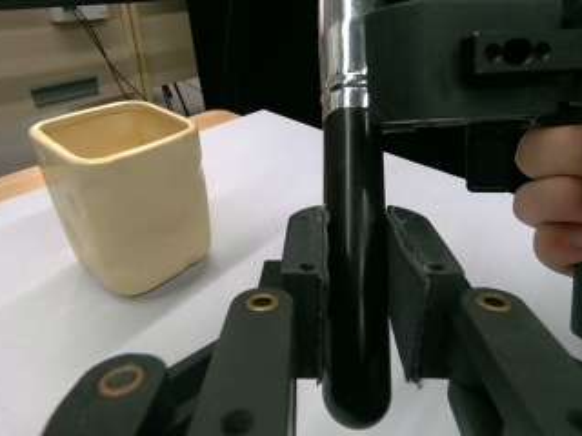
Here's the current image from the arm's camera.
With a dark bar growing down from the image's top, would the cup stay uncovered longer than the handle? no
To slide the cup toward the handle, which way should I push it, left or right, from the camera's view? right
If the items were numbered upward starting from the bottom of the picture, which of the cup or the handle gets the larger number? the cup
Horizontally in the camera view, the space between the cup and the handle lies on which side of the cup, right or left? right
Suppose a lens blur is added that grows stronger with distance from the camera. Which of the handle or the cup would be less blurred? the handle
